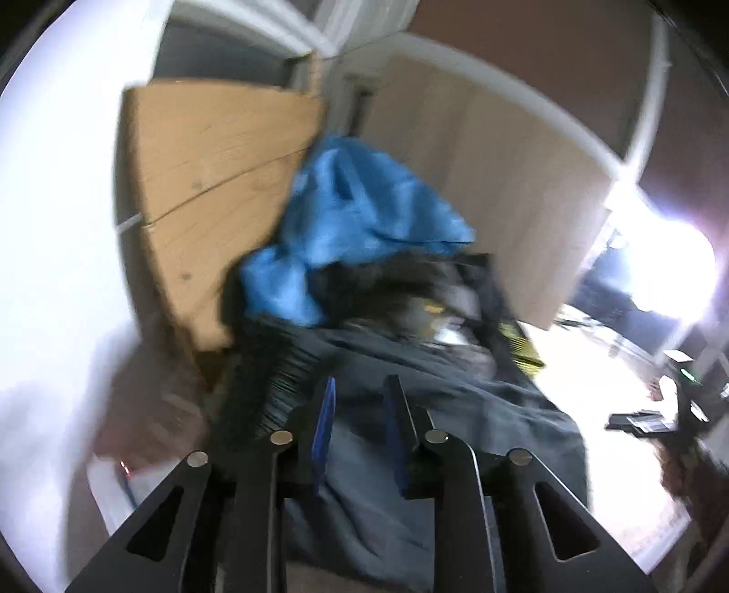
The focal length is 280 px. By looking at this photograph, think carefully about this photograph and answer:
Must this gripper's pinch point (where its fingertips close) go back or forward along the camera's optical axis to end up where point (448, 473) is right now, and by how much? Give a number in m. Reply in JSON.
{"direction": "back", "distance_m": 0.074}

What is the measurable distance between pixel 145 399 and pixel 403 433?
0.250 metres

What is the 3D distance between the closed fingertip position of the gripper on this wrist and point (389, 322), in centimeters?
16.4

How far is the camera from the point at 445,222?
0.445 meters

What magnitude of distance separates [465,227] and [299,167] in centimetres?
29.4

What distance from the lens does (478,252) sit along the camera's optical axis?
49.1 centimetres

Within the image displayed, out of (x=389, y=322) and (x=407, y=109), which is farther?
(x=407, y=109)

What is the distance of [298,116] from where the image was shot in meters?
0.314

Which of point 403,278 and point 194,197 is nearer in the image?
point 194,197

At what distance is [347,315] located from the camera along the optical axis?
0.308 metres

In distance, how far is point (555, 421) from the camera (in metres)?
0.268

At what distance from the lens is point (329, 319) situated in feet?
1.019

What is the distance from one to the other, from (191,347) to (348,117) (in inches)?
18.49

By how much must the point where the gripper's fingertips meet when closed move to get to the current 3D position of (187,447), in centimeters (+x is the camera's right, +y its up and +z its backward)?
(-15.0, -8.6, -5.4)

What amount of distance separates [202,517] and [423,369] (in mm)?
220

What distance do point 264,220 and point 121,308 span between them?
7.83 inches

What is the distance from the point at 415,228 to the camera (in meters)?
0.448

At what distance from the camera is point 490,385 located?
27.8 centimetres

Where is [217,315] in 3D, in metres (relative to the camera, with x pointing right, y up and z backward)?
(-0.140, -0.008, -0.245)

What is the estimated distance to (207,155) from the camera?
0.173 meters

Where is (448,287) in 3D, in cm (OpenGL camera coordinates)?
(10.9, 2.5, -34.2)

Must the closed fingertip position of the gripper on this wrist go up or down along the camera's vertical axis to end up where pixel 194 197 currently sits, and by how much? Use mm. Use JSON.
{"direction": "up", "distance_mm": 119}

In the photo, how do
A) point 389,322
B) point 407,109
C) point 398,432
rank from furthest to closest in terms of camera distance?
point 407,109, point 389,322, point 398,432

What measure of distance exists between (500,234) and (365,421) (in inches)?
17.02

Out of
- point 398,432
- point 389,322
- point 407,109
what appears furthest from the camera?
point 407,109

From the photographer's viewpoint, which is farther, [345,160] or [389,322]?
[345,160]

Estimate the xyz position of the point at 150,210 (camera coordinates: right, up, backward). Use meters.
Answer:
(-0.136, 0.061, -0.133)
